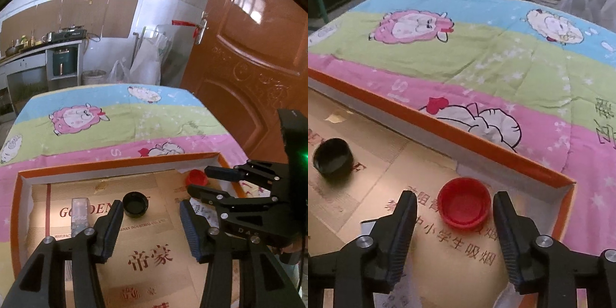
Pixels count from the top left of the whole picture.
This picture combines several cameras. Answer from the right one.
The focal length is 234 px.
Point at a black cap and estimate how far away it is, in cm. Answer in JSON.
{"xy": [333, 160], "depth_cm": 14.8}
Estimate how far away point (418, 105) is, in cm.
19.1
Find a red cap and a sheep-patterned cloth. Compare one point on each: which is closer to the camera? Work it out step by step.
Red cap: pixel (464, 209), depth ≈ 13.3 cm
Sheep-patterned cloth: pixel (499, 60), depth ≈ 23.0 cm
Compare the depths: 13.3 < 23.0
Closer to the camera: red cap
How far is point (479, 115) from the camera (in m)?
0.184
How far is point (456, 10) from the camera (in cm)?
31.5
